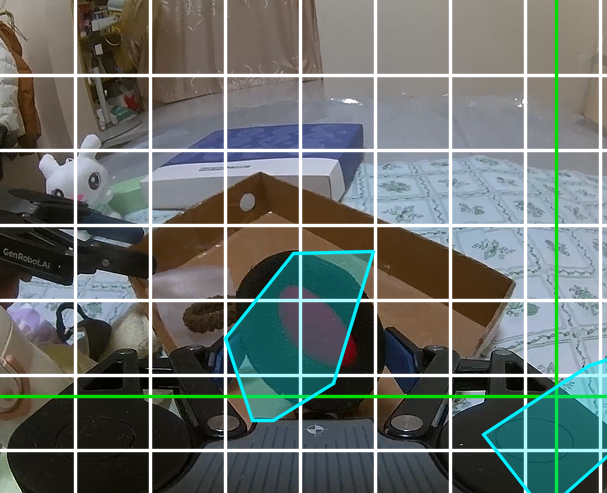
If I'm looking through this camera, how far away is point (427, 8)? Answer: The camera is 83.5 centimetres from point (427, 8).
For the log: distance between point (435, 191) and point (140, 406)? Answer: It comes to 45.5 centimetres.
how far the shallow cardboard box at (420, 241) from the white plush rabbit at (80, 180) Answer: roughly 51.1 centimetres
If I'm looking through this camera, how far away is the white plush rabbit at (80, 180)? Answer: Its depth is about 41.6 centimetres.
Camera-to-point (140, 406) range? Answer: Maybe 5.7 centimetres.
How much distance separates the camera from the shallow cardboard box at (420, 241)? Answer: Maybe 25.2 centimetres.
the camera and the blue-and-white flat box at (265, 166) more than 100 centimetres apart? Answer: No.
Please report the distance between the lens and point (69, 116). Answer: The depth is 129.7 centimetres.
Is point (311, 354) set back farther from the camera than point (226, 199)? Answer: No.
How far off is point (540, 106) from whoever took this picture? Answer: About 85.2 centimetres from the camera.
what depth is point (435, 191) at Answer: Estimated at 43.0 centimetres.
